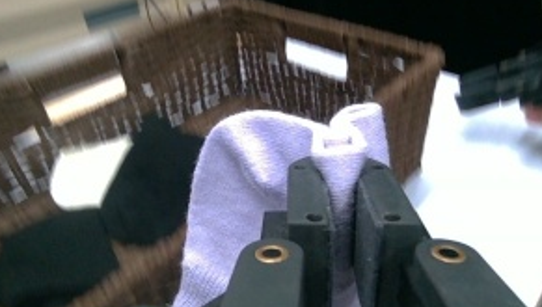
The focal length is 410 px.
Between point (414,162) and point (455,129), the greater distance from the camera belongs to point (455,129).
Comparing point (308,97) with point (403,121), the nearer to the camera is point (403,121).
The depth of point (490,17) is 113.7 centimetres.
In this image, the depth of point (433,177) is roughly 38.6 centimetres.
